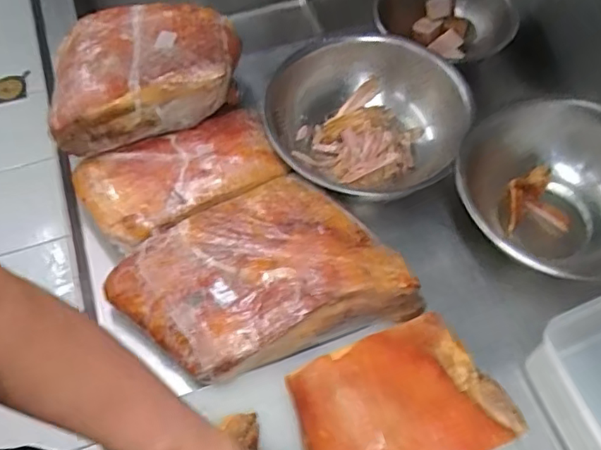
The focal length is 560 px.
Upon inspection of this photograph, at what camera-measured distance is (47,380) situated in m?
0.378

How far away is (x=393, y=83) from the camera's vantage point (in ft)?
2.333

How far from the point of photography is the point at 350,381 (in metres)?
0.483

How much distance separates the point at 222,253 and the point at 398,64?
332mm

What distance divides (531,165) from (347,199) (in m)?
0.226

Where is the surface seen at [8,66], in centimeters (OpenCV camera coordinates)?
(-99.0, -53.9, 190.5)

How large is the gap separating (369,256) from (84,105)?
35.1cm

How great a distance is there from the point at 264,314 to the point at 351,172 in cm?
23.4

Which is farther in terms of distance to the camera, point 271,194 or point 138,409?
point 271,194

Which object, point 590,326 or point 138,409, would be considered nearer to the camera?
point 138,409

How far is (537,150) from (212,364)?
17.53 inches

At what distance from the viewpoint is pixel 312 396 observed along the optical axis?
48.6 centimetres

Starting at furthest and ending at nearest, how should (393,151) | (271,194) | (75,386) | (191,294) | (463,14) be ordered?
(463,14)
(393,151)
(271,194)
(191,294)
(75,386)

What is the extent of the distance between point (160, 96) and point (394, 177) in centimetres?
29.8

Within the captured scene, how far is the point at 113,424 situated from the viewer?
410 mm

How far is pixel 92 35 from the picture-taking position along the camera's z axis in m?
0.657

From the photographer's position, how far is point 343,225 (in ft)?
1.955

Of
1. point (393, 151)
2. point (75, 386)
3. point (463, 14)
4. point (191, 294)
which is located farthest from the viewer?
point (463, 14)

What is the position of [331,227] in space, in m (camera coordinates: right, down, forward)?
(0.033, 0.003, 0.594)

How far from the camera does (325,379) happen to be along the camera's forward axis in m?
0.489

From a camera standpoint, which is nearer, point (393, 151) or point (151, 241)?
point (151, 241)

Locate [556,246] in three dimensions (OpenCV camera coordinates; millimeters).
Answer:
(321, 27, 699)

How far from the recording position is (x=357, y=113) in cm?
75.0
